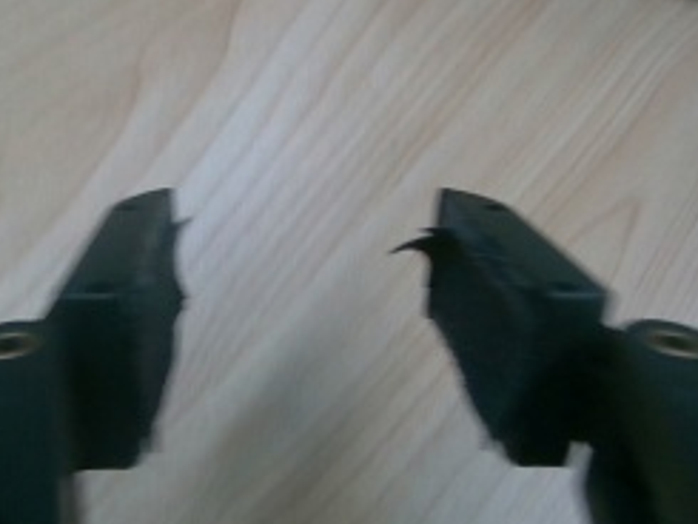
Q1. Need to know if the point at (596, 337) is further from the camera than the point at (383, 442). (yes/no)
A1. no

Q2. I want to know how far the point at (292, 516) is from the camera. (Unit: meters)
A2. 0.124 m

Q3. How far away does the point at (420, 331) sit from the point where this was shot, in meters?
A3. 0.146 m

